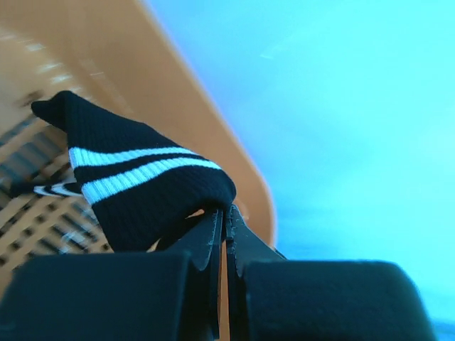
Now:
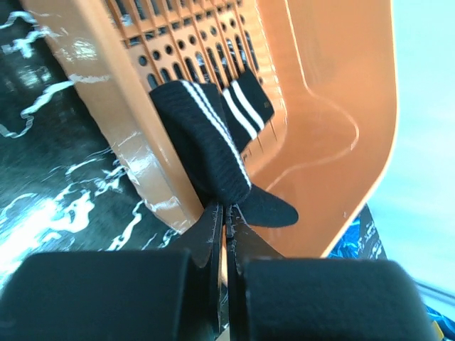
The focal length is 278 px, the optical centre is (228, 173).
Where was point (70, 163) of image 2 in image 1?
out of view
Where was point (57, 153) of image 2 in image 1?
out of view
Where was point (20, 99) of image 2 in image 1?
out of view
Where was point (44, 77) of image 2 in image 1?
out of view
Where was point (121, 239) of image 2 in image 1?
out of view
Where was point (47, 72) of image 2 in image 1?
out of view
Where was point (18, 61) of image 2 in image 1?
out of view
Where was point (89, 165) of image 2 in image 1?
out of view
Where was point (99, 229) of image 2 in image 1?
out of view
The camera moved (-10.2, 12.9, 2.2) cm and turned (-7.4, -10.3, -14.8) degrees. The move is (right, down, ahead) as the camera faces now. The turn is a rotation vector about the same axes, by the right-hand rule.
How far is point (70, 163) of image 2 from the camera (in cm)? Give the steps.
Match in image 1: out of view, so can't triangulate
Depth by eye ≈ 24.5 cm
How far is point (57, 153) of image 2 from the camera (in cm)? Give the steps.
Match in image 1: out of view, so can't triangulate
Depth by eye ≈ 23.7 cm
